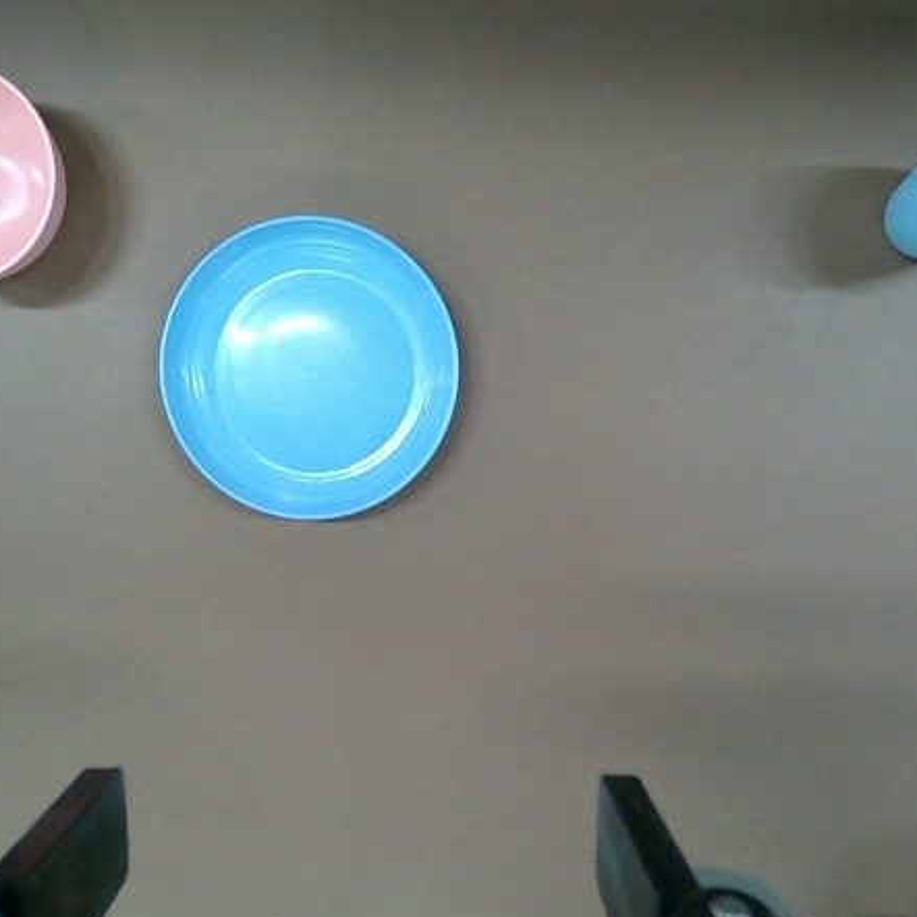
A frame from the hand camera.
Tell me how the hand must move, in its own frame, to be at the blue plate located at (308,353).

2.5 inches to the left, 4.5 inches up and 15.7 inches forward.

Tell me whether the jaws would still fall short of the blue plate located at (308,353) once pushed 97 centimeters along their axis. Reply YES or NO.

NO.

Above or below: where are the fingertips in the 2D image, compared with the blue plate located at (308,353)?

Below.

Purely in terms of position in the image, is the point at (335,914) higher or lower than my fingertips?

Lower.

